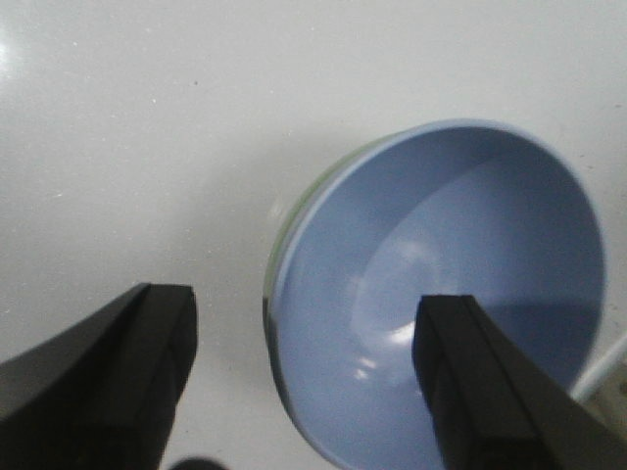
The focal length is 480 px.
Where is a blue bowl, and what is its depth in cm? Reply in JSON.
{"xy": [458, 206], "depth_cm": 20.9}
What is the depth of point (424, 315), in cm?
10.6
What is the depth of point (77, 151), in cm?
21.2
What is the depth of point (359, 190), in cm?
20.8
